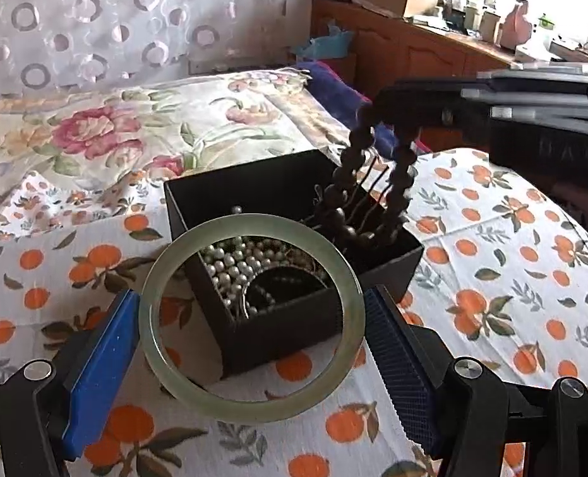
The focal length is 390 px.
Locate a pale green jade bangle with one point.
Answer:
(163, 360)

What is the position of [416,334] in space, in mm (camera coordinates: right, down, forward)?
(32, 25, 95)

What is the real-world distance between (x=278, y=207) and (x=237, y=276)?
0.08 m

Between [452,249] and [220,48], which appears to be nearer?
[452,249]

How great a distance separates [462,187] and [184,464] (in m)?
0.37

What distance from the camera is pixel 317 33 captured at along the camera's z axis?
6.730 ft

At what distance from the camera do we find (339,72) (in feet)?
6.01

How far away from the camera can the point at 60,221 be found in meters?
0.63

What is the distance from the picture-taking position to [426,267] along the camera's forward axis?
0.984ft

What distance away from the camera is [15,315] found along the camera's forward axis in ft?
0.71

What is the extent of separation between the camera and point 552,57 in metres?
1.19

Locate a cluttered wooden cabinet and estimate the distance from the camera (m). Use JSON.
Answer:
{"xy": [417, 41], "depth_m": 1.481}

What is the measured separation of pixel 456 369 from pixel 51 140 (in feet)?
3.67

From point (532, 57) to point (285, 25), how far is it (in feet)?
4.57

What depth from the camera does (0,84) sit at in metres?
1.43

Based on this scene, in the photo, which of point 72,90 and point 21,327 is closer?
point 21,327

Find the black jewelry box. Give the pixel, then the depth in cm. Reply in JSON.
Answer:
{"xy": [286, 341], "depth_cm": 21.7}

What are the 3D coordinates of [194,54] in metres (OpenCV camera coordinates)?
(-0.531, -0.993, 1.887)

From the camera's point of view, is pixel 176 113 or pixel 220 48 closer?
pixel 176 113

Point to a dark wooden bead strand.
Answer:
[402, 177]

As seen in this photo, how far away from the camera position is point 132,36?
5.459ft

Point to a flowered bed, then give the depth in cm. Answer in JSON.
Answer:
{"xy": [78, 141], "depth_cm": 90.7}
